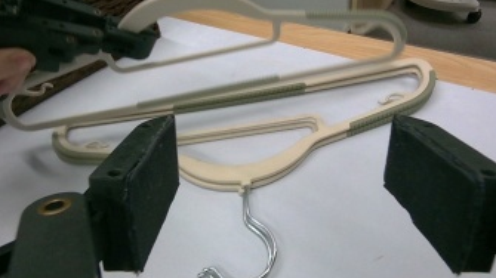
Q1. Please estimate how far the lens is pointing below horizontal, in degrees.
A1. 44°

